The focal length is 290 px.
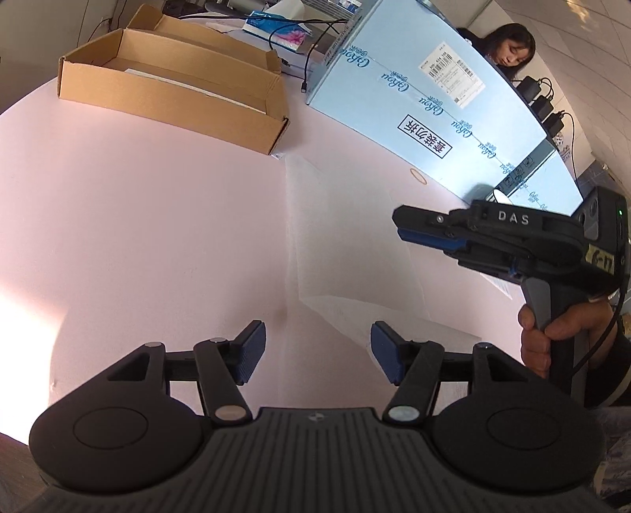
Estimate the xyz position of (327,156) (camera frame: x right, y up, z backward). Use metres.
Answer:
(0.016, 0.142, -0.403)

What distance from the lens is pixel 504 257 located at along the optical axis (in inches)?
8.44

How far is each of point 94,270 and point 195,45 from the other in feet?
1.218

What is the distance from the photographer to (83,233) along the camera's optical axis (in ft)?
0.514

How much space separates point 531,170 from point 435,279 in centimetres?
52.5

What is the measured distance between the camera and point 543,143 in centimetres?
54.8

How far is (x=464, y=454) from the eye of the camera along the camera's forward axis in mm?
42

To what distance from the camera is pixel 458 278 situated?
1.296 feet

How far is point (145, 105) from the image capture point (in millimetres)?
247

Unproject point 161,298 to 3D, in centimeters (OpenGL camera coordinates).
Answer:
(-9.8, -2.6, -16.8)

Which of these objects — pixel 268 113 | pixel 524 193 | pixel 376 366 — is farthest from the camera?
pixel 524 193

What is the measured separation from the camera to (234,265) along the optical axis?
0.699 feet

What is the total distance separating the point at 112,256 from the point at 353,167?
13.79 inches

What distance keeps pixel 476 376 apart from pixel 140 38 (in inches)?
20.64

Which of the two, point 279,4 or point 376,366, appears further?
point 279,4

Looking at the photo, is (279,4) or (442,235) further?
(279,4)

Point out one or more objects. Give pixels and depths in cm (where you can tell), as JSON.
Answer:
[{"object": "brown cardboard box", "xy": [168, 87], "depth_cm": 24.0}, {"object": "white shopping bag", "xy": [355, 244], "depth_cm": 30.8}, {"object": "big blue box", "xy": [425, 114], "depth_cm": 50.5}, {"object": "small rubber band", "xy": [418, 175]}, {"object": "pink table", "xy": [138, 221], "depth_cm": 18.8}]

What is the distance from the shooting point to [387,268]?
31.3 cm
